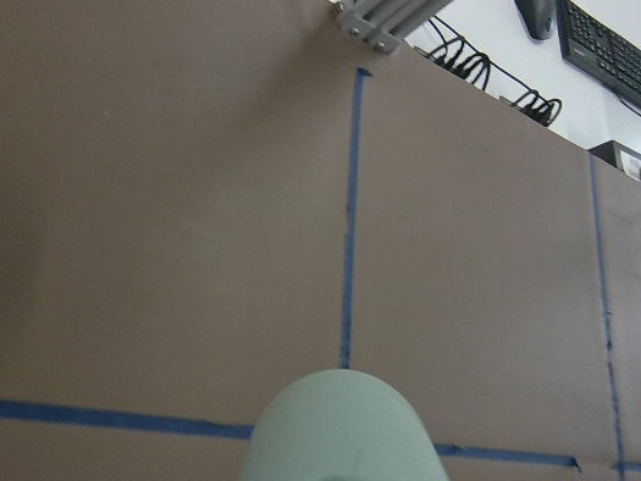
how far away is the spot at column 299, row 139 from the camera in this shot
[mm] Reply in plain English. Relative to the camera, the spot at column 299, row 139 sits at a depth of 478mm.
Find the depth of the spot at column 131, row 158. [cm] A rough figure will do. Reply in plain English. The distance from the camera to the spot at column 131, row 158 is 38cm.
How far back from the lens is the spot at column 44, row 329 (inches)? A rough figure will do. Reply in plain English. The range from the camera to the spot at column 44, row 329 is 13in.
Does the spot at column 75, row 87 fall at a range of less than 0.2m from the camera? no
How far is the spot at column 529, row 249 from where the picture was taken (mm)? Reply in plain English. The z-distance from the camera to the spot at column 529, row 249 is 636mm.
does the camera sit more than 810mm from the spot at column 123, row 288 no
